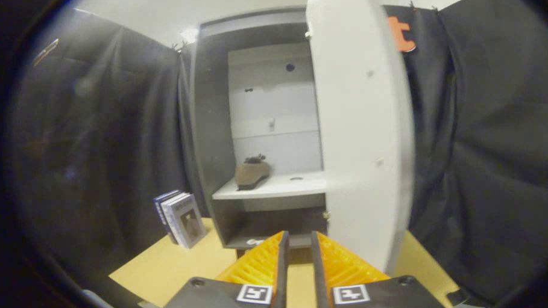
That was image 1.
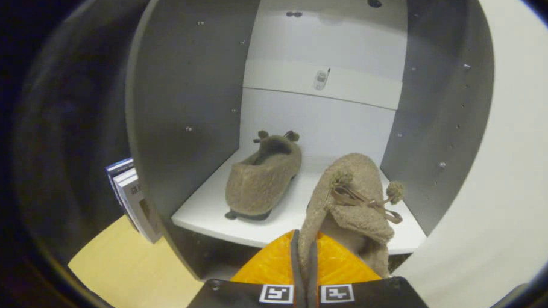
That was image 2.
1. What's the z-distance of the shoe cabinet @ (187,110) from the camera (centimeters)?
24.0 cm
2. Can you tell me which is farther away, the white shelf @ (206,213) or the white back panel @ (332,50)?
the white back panel
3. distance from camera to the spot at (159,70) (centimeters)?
16.4 cm
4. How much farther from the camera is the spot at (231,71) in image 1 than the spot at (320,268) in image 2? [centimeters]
67.2 cm
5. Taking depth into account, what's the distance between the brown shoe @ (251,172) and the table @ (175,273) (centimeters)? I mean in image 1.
54.5 cm
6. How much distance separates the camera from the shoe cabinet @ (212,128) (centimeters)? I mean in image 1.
60.2 cm
